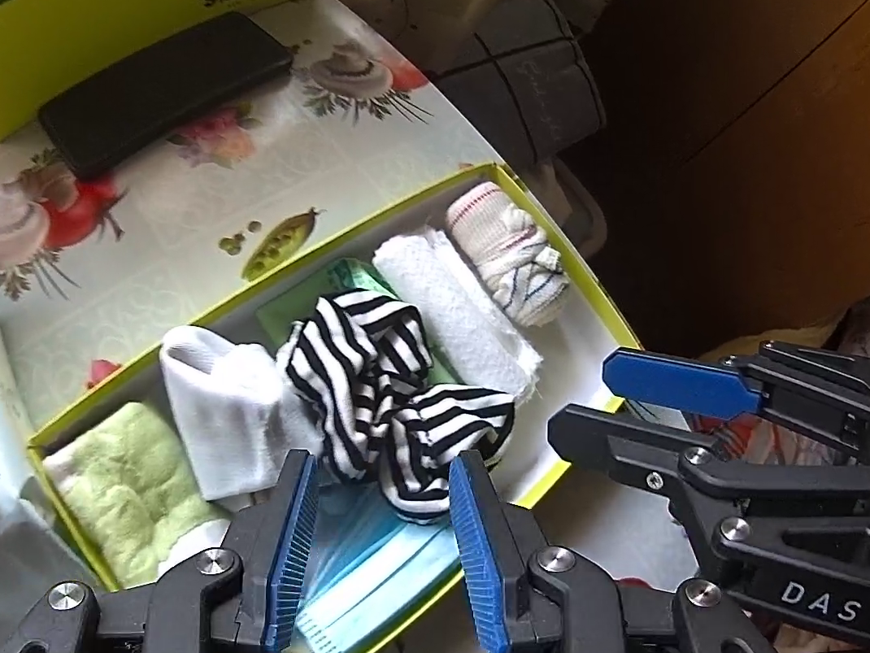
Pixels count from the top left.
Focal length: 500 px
Q1. Between saying the black phone is on the photo's right and saying it is on the photo's left, which is accurate, the first or the second?
A1. the second

Q2. For someone standing in front of the camera and facing it, is the shallow yellow-green box located at [578, 338] to their left or right?
A2. left

